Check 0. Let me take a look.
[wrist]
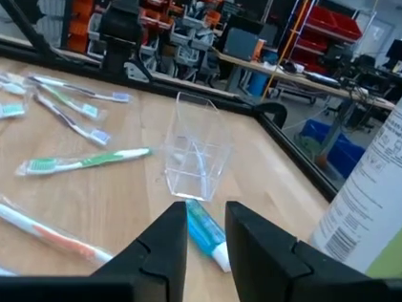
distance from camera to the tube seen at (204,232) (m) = 0.314
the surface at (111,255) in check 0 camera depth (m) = 0.258
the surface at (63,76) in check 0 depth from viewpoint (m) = 0.632
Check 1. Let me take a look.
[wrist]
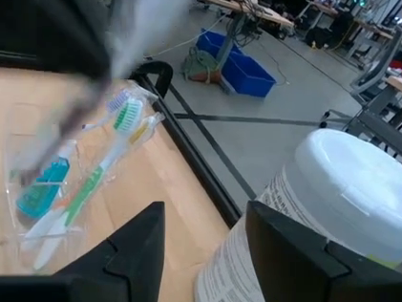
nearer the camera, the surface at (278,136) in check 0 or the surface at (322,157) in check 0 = surface at (278,136) in check 0
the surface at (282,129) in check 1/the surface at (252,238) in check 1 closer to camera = surface at (252,238) in check 1
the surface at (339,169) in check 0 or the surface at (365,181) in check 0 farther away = surface at (339,169) in check 0
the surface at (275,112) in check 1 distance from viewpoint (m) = 3.162
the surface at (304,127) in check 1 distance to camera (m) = 3.134
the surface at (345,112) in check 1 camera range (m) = 4.035
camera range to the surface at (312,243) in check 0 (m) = 0.373
